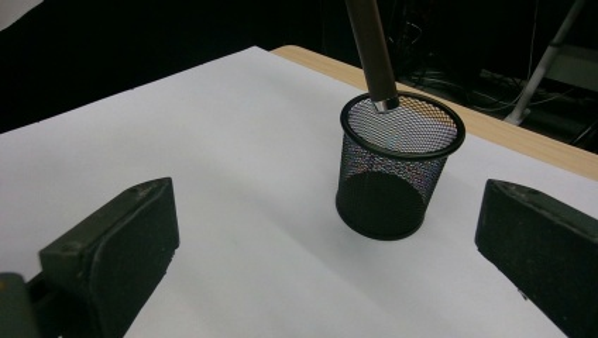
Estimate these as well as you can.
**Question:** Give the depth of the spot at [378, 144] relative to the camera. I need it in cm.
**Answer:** ~28.3 cm

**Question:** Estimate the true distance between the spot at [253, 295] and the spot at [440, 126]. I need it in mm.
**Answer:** ~195 mm

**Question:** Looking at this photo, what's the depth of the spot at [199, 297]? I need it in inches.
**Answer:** ~9.0 in

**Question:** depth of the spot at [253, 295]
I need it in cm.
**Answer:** ~23.0 cm

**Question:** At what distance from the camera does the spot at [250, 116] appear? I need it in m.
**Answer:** ~0.412 m

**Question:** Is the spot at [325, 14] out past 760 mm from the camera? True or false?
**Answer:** true

